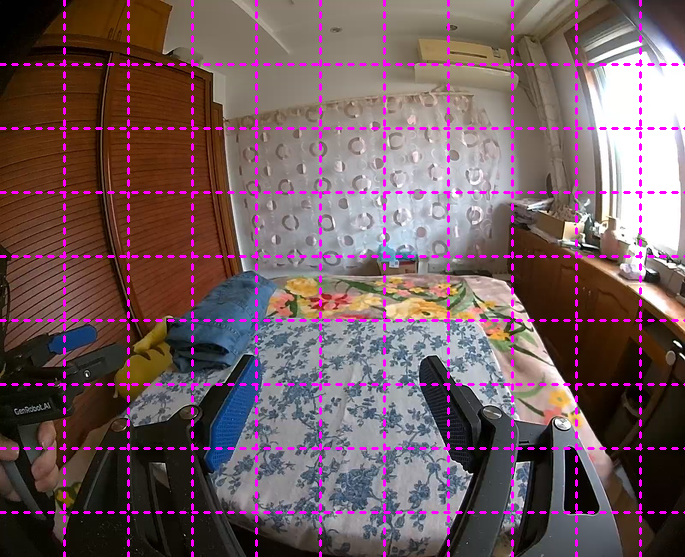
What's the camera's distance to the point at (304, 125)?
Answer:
Around 1.84 meters
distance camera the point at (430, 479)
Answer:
Around 0.23 meters
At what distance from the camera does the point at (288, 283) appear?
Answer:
Around 1.56 meters
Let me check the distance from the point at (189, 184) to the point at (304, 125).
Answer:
Around 1.25 meters
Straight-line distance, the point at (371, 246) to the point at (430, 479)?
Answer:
Around 2.02 meters
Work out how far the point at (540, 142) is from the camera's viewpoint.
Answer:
Around 1.51 meters
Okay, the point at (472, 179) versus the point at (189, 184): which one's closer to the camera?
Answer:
The point at (189, 184)
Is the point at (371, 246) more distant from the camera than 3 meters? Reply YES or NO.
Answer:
NO
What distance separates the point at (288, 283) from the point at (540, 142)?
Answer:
Around 2.38 meters
